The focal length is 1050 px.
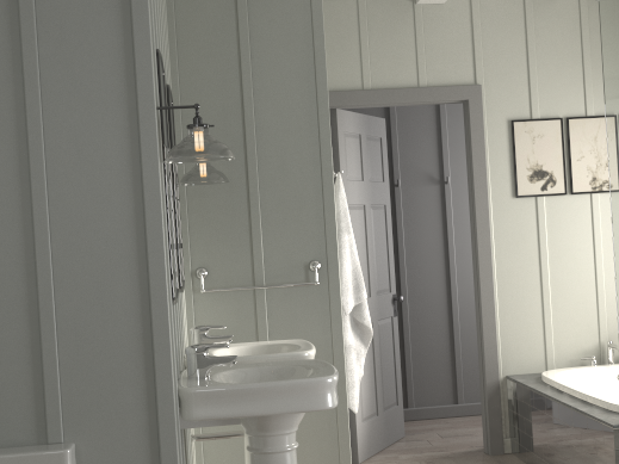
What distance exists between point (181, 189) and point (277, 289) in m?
0.66

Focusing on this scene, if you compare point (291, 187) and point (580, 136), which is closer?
point (291, 187)

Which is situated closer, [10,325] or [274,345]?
[10,325]

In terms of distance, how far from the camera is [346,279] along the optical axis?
517cm

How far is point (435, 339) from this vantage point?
752 cm

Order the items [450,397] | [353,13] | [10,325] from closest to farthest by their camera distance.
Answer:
1. [10,325]
2. [353,13]
3. [450,397]

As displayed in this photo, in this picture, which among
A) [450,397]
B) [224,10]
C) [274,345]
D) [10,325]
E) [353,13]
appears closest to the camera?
[10,325]

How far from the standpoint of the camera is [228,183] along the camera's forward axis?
5.07 meters

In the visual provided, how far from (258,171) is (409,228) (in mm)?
2623

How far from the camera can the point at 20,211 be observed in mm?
3253

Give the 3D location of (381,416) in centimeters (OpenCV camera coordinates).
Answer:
(45, 115, 655)

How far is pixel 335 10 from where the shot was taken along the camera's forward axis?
6157mm

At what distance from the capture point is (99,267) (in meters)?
3.27

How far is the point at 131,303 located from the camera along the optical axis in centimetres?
328

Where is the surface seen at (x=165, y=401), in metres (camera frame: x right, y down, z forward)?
(-0.45, 0.53, 3.28)

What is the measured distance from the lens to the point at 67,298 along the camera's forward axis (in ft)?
10.7

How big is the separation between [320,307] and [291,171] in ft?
2.21

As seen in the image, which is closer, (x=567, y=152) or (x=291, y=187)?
(x=291, y=187)

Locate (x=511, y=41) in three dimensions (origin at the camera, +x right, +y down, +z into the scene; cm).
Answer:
(120, -113, 625)

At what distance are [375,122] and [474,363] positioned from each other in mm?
1981

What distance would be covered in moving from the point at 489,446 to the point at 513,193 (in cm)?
151

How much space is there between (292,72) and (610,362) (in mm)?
2666

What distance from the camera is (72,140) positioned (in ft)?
10.7
